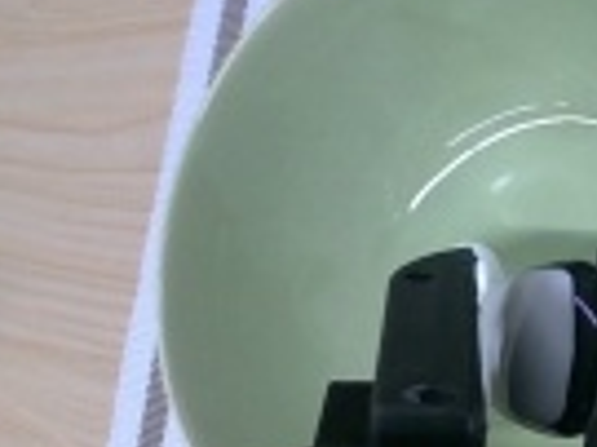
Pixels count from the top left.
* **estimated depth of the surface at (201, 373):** 19.9 cm
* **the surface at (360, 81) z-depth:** 20.7 cm
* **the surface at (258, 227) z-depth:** 21.3 cm
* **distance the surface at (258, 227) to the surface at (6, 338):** 18.8 cm
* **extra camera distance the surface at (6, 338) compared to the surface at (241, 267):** 15.8 cm
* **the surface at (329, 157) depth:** 21.5 cm
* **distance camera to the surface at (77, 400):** 33.1 cm
